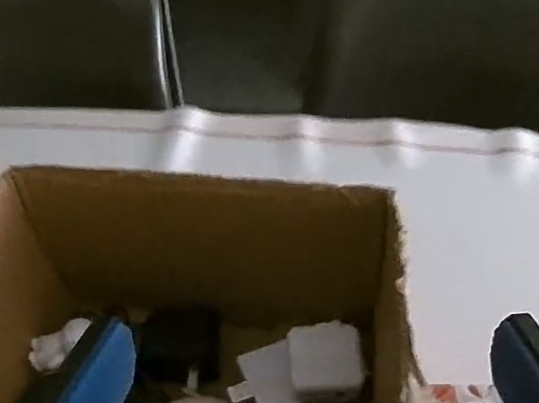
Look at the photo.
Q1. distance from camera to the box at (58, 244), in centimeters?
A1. Depth: 33.4 centimeters.

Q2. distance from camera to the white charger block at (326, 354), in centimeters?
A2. Depth: 31.5 centimeters.

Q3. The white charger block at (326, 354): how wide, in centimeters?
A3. It measures about 4.4 centimeters.

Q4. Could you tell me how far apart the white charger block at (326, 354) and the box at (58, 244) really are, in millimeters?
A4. Estimated: 191 millimeters.

